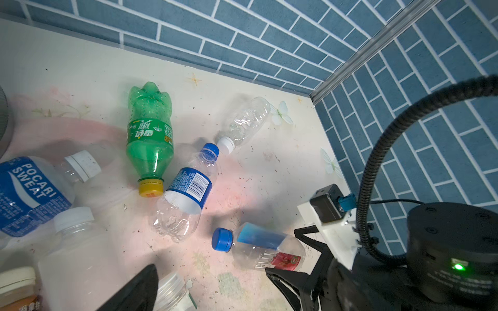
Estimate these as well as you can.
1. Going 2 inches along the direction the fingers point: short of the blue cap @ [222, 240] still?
yes
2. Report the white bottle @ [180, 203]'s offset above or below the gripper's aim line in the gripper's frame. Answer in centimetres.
5.5 centimetres down
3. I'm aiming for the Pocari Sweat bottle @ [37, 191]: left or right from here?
left
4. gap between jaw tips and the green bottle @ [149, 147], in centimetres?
20.5 centimetres
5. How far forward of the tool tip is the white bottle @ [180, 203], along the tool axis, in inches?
5.1 inches
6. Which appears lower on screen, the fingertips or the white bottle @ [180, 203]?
the fingertips
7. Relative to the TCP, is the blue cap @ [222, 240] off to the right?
no
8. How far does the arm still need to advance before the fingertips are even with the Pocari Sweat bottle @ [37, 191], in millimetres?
80 millimetres
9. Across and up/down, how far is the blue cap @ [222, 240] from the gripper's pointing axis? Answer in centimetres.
2.7 centimetres left, 11.0 centimetres down
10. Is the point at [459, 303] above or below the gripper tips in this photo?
below
